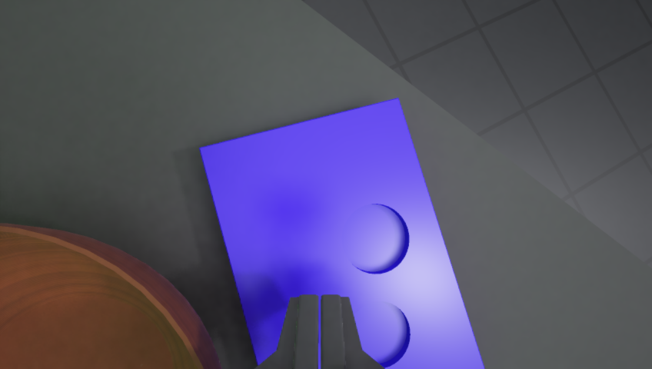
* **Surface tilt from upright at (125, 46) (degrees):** 90
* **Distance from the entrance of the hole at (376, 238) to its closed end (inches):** 0.2
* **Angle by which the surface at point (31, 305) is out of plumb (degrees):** 57
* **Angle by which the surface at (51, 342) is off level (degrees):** 0
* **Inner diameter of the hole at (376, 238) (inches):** 1.2
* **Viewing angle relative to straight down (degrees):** 8
